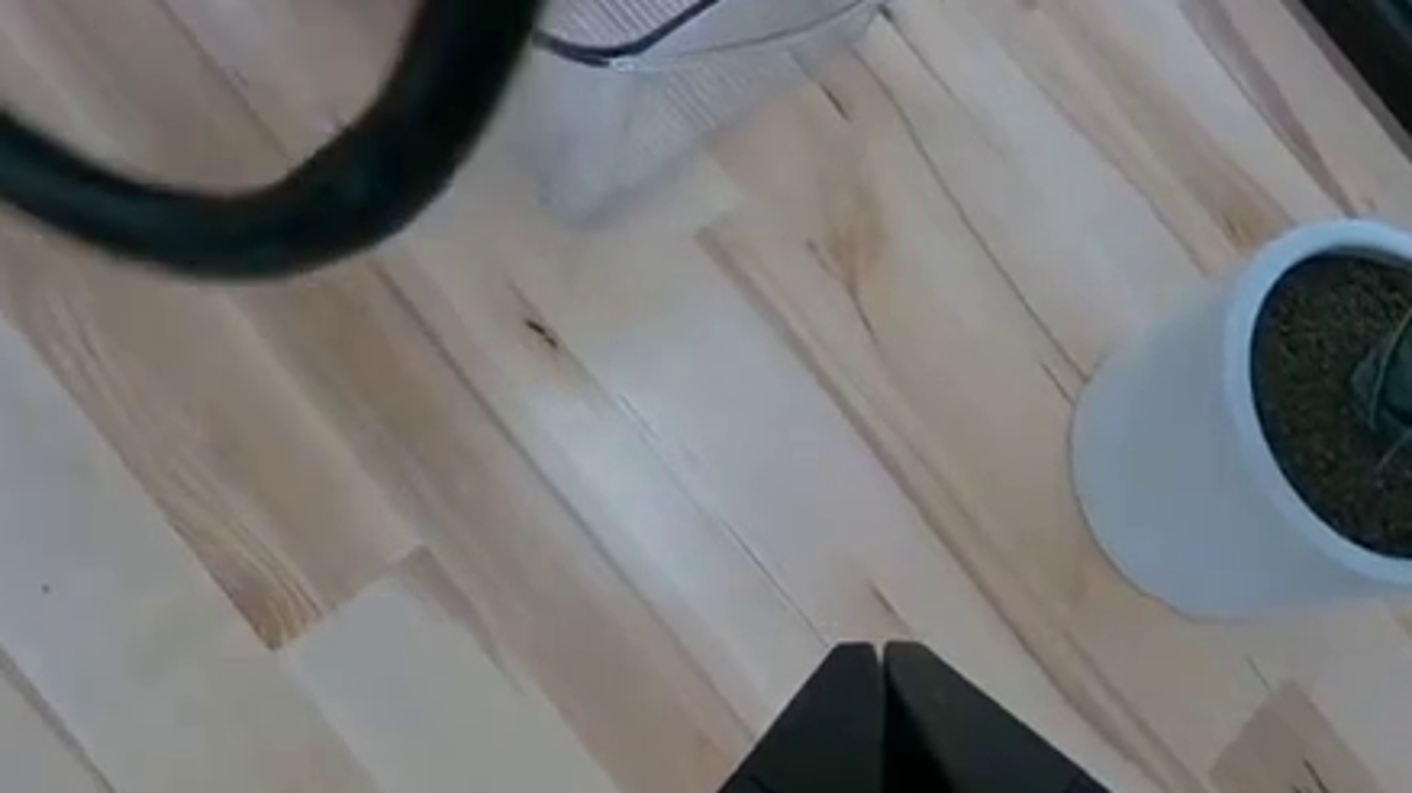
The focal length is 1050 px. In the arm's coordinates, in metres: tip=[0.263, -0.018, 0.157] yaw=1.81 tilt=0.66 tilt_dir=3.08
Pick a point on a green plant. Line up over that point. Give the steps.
Green plant: pixel (1281, 440)
Spot straight below the gripper: (674, 752)
Gap right in the picture ≈ 0.136 m
Gap up in the picture ≈ 0.072 m
Picture right, in the arm's axes = (cos(yaw), sin(yaw)) = (cos(1.81), sin(1.81)) = (-0.237, 0.972)
Picture up, in the arm's axes = (-sin(yaw), cos(yaw)) = (-0.972, -0.237)
Move = gap right × picture right + gap up × picture up = 0.136 × (-0.237, 0.972) + 0.072 × (-0.972, -0.237) = (-0.102, 0.115) m
Goal = tip + move = (0.263, -0.018) + (-0.102, 0.115) = (0.161, 0.097) m
Distance to move = √((-0.102)² + 0.115²) = 0.154 m
Lined up before the move (within 0.02 m)? 0.154 ≥ 0.02, so no
